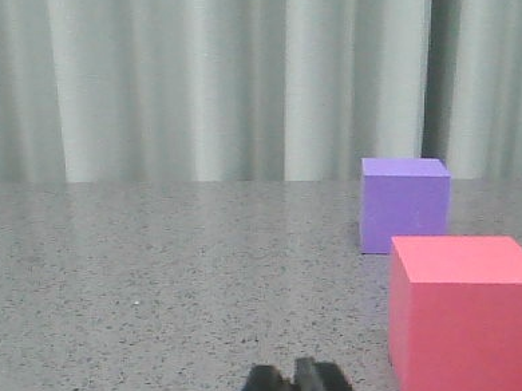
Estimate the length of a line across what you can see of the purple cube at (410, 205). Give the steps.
True span ~ 6.1 cm
Edges: (362, 205), (447, 205)
Apparent span = 447 - 362 = 85 px
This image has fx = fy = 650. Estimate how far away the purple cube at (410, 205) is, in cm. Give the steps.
Depth = focal length * true span / apparent span = 650 * 6.1 / 85 = 46.6 cm
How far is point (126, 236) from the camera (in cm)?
52.8
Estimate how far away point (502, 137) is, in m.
0.726
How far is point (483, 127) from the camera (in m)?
0.707
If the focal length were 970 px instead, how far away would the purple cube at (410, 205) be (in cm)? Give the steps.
Depth = focal length * true span / apparent span = 970 * 6.1 / 85 = 69.6 cm
